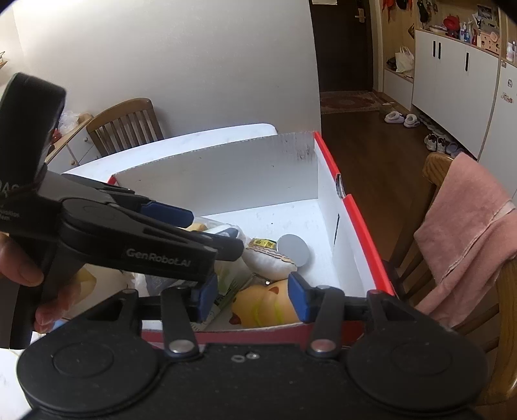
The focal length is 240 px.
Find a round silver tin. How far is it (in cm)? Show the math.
Pixel: (294, 249)
Edges: (280, 237), (309, 260)
Size in pixels = sqrt((309 - 280)**2 + (260 - 237)**2) = 37 px
True size ~ 4.1 cm
Distance from the camera = focal length * true size / size in pixels = 240 * 4.1 / 37 = 26.6 cm
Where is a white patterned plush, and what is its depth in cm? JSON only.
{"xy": [271, 258], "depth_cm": 21.3}
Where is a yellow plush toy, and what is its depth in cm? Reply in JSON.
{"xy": [265, 304], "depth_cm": 19.7}
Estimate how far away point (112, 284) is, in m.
0.253
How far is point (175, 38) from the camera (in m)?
0.867
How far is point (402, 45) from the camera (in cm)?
169.4
